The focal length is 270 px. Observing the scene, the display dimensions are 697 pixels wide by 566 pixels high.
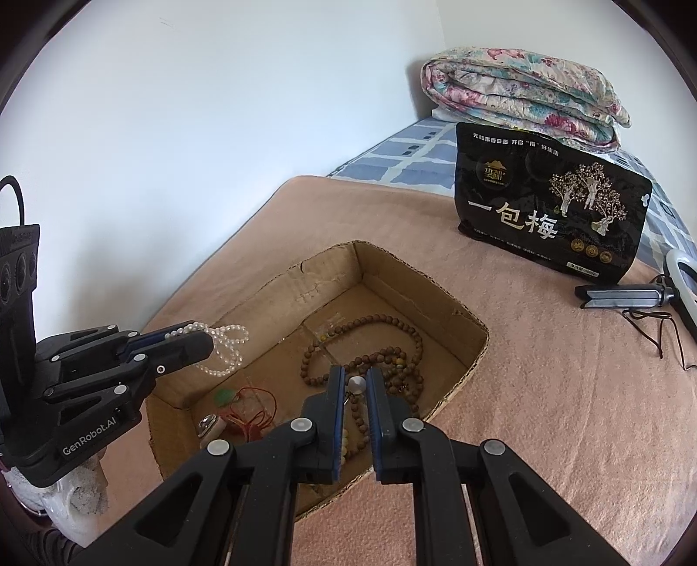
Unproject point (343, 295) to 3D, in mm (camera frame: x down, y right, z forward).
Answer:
(-7, -7, 287)

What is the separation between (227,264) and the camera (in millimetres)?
381

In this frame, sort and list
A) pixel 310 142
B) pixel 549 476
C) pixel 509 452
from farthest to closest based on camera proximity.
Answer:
pixel 310 142 → pixel 549 476 → pixel 509 452

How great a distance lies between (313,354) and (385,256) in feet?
0.37

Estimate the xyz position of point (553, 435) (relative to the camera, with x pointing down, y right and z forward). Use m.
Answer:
(0.110, 0.168, 0.154)

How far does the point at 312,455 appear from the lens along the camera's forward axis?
69 millimetres

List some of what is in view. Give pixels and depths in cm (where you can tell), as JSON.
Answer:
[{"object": "black snack bag", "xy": [549, 204], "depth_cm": 21.5}, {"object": "green pendant", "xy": [223, 396], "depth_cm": 23.3}, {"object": "folded floral quilt", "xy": [522, 96]}, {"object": "folded stand", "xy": [627, 296]}, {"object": "open cardboard box", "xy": [458, 322], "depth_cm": 19.2}, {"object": "white pearl necklace", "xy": [227, 348]}]

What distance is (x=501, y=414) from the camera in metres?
0.18

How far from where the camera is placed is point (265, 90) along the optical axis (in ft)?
1.19

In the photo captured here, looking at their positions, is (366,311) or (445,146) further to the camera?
(445,146)

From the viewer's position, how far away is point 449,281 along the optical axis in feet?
0.92

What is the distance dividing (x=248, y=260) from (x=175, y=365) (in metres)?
0.28

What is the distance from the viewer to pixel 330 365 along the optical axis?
0.781 feet

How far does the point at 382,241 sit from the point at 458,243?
98mm

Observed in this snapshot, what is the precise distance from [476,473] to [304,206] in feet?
1.47

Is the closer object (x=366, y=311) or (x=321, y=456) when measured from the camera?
(x=321, y=456)

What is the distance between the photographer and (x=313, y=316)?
0.906 ft

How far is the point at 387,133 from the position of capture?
700 mm
